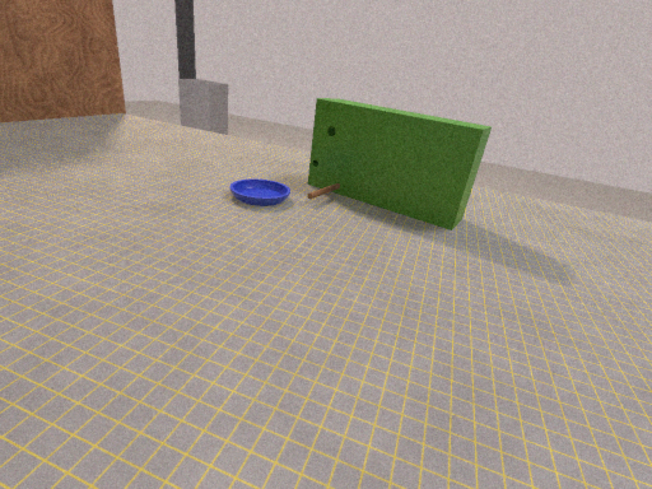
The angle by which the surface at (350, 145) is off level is 90°.
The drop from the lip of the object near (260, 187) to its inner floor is 0.9cm.
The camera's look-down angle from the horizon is 26°.
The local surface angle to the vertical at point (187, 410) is 90°.
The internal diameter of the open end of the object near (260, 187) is 6.3cm.
